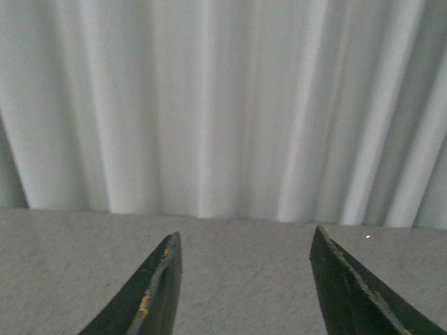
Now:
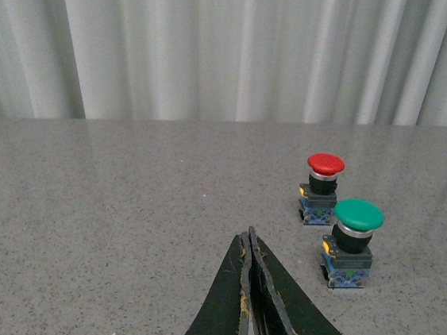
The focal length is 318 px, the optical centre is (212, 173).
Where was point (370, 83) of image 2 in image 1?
[356, 184]
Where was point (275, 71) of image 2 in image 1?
[244, 167]
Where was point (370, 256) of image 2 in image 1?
out of view
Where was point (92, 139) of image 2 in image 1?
[24, 247]
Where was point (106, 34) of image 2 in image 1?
[49, 123]
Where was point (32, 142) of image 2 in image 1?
out of view
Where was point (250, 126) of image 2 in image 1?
[214, 228]
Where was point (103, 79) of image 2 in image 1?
[48, 169]
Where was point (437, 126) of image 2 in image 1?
[437, 234]
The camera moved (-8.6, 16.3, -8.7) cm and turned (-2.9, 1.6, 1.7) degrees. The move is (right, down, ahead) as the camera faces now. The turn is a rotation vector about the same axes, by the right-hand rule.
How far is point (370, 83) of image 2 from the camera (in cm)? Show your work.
In image 1: (356, 184)
Lens distortion: small
With the camera's turn undone = (356, 184) rotated by (2.9, -1.6, -1.7) degrees = (345, 164)
Parallax in y = 164 - 83 = 81 px
Pixels from centre = 164 - 173 = -9 px
Depth = (focal length × move down - pixels from centre × move ahead) / parallax = (318 × 16.3 - (-9) × (-8.7)) / 81 = (5183.4 - 78.3) / 81 = 5105.1 / 81 = 63.0 cm
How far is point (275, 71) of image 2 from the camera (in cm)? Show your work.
In image 1: (244, 167)
Lens distortion: small
With the camera's turn undone = (244, 167) rotated by (2.9, -1.6, -1.7) degrees = (235, 150)
Parallax in y = 150 - 71 = 79 px
Pixels from centre = 150 - 173 = -23 px
Depth = (focal length × move down - pixels from centre × move ahead) / parallax = (318 × 16.3 - (-23) × (-8.7)) / 79 = (5183.4 - 200.1) / 79 = 4983.3 / 79 = 63.1 cm
